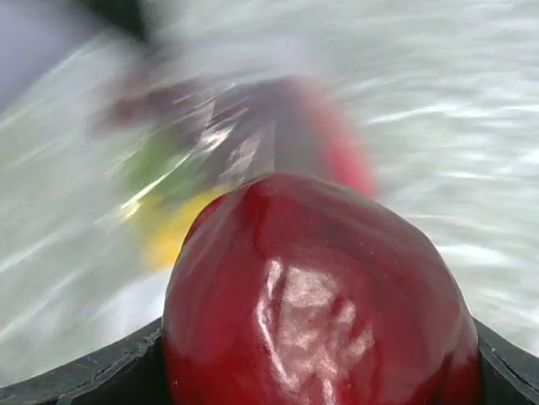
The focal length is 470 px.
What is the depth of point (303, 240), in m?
0.090
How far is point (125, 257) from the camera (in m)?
0.395
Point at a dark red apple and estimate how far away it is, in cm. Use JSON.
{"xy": [318, 356], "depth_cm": 8.2}
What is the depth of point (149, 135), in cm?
44.2
